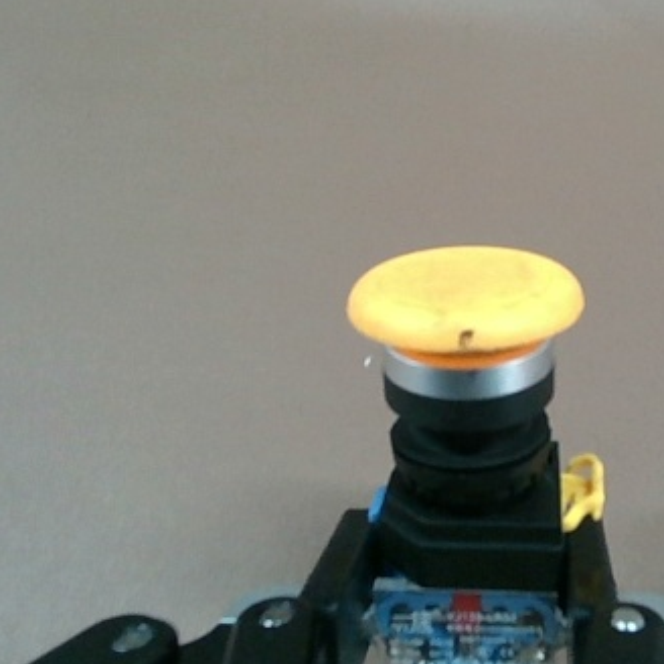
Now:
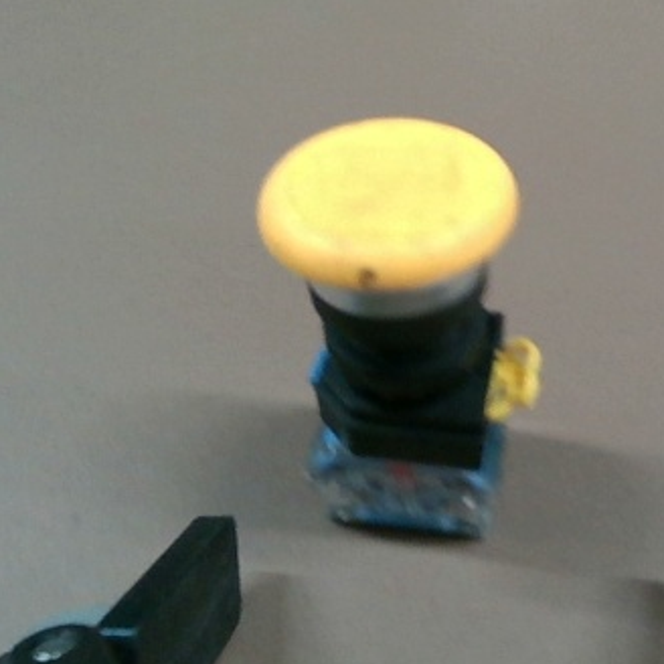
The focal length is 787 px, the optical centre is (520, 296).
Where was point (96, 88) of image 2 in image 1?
[143, 232]
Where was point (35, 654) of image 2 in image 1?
on the gripper
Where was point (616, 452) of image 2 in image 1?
hidden
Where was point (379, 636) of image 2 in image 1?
out of view
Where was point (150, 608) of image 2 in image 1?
on the gripper
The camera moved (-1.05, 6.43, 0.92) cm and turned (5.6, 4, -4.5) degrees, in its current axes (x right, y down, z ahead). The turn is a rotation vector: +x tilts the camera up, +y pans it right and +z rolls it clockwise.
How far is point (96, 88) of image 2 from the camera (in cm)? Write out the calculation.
Match in image 1: (143, 232)
Lens distortion: small
Corrected for the turn = (143, 232) rotated by (-5.6, -4, 4.5) degrees = (79, 276)
Shift in y = 276 - 88 = 188 px
Pixels from centre = 276 - 296 = -20 px
Depth = (focal length * move down - pixels from centre * move ahead) / shift = (787 * 6.43 - (-20) * 0.92) / 188 = (5060.41 - (-18.4)) / 188 = 5078.81 / 188 = 27.0 cm
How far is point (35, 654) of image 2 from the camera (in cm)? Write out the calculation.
Match in image 1: it moves with the camera, so can't triangulate
Depth: about 10.8 cm
